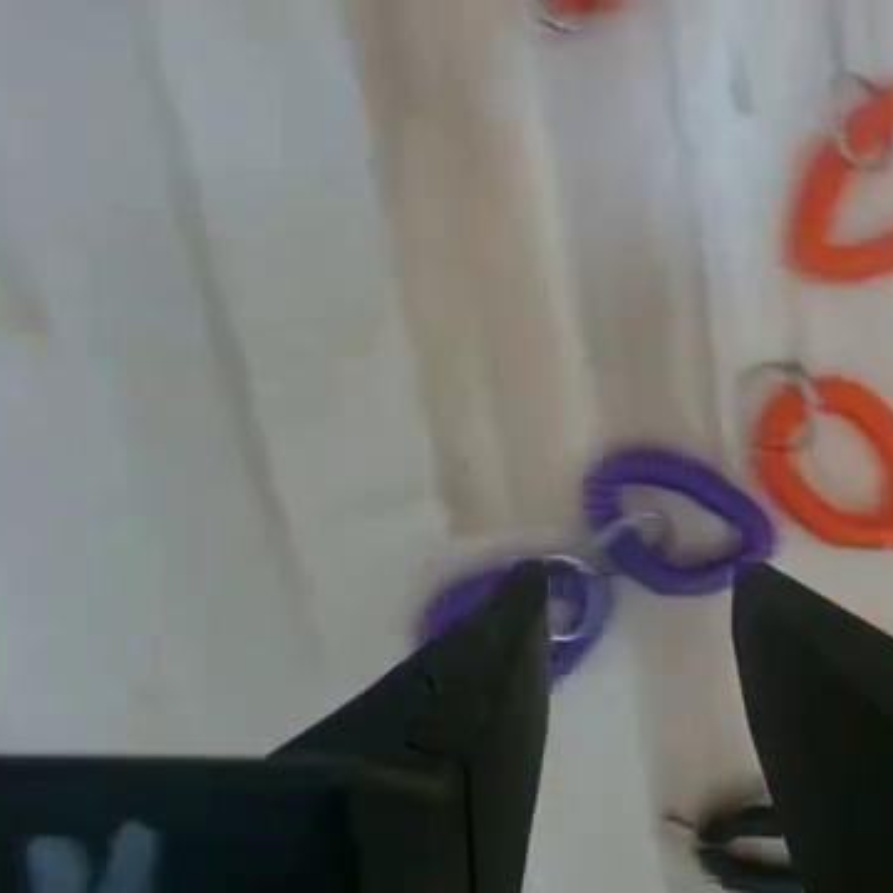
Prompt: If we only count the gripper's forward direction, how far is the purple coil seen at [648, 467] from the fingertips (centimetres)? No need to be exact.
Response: ~11 centimetres.

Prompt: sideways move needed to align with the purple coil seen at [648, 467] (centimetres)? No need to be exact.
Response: Right 1 centimetre.

